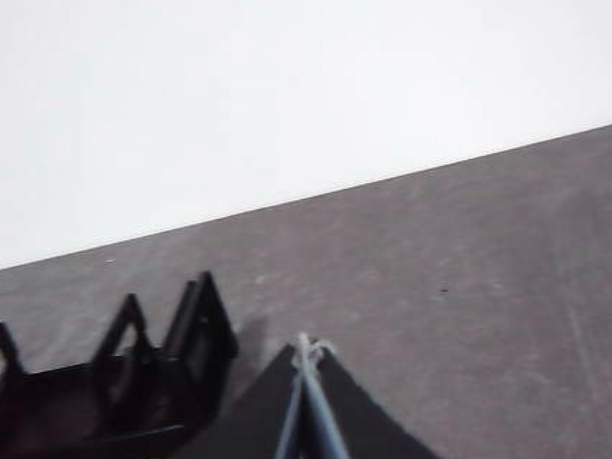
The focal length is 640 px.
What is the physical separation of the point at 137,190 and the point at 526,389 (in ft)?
1.808

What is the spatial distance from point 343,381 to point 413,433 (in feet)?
1.027

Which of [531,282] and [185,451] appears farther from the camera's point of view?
[531,282]

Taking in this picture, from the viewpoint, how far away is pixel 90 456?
0.445 metres

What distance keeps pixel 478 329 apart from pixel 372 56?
0.371m

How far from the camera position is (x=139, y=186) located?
2.638 feet

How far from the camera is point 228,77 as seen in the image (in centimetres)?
74.2

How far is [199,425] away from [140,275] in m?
0.328

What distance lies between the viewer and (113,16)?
717 mm

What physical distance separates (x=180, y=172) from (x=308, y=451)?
70.5 centimetres

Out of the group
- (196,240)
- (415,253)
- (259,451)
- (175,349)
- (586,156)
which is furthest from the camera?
(196,240)

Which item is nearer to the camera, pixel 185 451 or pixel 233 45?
pixel 185 451

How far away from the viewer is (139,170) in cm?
79.5

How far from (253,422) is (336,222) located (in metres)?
0.625

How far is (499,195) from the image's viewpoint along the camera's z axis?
26.48 inches

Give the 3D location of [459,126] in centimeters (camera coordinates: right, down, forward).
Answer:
(18.1, -12.1, 75.9)

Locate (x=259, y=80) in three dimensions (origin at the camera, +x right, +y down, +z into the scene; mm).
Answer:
(-53, -171, 742)

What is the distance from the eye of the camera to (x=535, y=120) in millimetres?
753

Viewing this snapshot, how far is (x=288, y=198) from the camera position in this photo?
0.805m

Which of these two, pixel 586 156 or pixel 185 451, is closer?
pixel 185 451

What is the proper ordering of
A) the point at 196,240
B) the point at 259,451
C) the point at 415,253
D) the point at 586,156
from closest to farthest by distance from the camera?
the point at 259,451
the point at 415,253
the point at 586,156
the point at 196,240

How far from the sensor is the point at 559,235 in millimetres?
568

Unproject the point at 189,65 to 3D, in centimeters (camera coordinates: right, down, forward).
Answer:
(-13.3, -18.7, 73.6)
